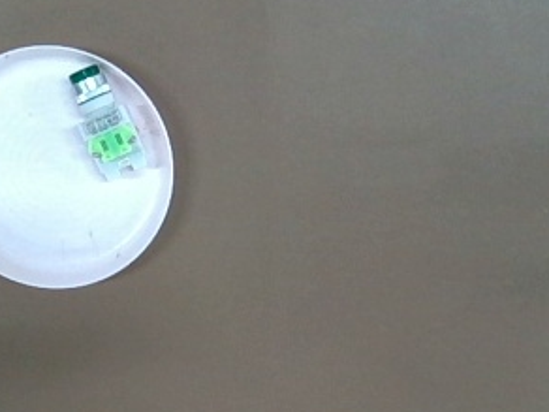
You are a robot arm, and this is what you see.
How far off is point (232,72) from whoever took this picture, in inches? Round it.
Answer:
22 inches
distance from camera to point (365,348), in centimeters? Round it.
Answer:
60 centimeters
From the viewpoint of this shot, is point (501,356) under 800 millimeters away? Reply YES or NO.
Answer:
YES
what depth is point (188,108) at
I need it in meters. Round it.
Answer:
0.56 meters
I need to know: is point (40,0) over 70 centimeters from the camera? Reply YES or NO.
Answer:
NO
